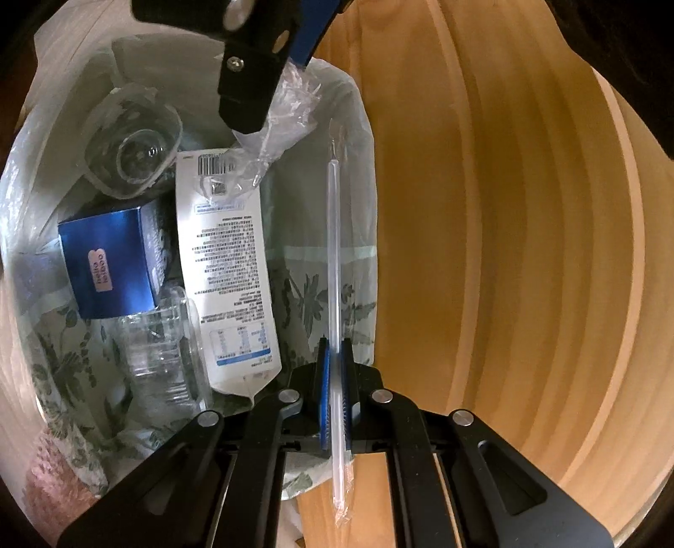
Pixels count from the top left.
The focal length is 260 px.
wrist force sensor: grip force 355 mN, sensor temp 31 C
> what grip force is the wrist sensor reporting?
The grip force reads 355 mN.
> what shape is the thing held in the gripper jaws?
long, thin and straight
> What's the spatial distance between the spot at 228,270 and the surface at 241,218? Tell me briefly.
Best guess: 41 millimetres.
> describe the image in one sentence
A black gripper holds a clear wrapped stick next to a lined bin containing boxes and clear plastic containers, with a curved wood-grain surface on the right.
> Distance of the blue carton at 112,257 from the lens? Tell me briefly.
Close to 98 millimetres.
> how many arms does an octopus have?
eight arms
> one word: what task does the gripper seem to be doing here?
disposal
